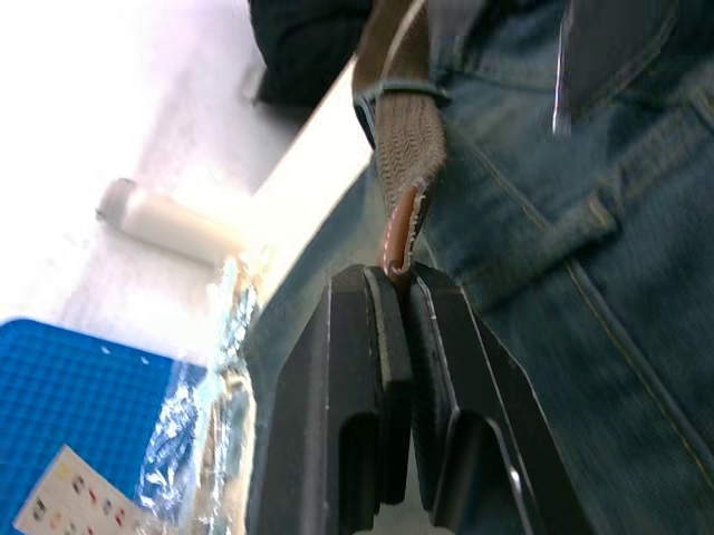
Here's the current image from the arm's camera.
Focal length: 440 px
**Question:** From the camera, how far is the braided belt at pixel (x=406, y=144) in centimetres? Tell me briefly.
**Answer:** In this image, the depth of the braided belt at pixel (x=406, y=144) is roughly 13.0 cm.

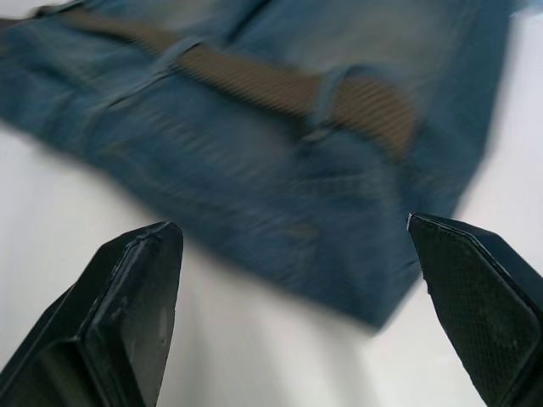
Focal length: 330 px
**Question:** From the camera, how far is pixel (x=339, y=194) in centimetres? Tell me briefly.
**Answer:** In this image, the depth of pixel (x=339, y=194) is roughly 16.2 cm.

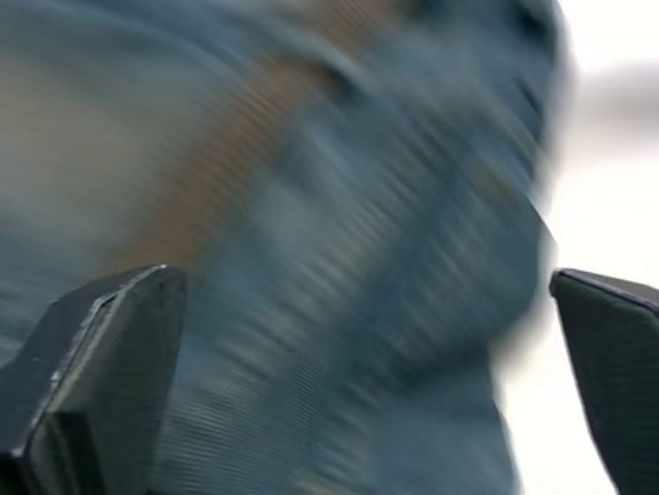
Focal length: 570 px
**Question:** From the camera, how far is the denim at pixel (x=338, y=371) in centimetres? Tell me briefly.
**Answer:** In this image, the depth of the denim at pixel (x=338, y=371) is roughly 14.6 cm.

